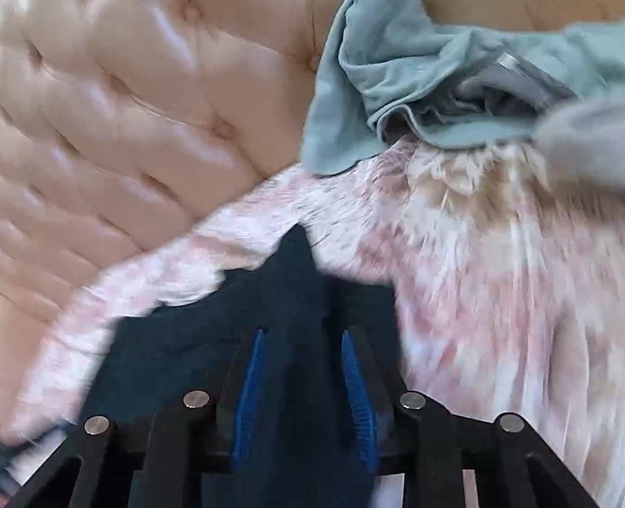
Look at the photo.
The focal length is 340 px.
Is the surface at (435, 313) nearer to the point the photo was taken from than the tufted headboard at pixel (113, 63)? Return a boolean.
True
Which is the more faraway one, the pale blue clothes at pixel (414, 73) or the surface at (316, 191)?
The surface at (316, 191).
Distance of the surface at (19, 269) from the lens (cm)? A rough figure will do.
60 cm.
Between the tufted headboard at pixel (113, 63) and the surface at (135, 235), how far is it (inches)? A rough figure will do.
12 in.
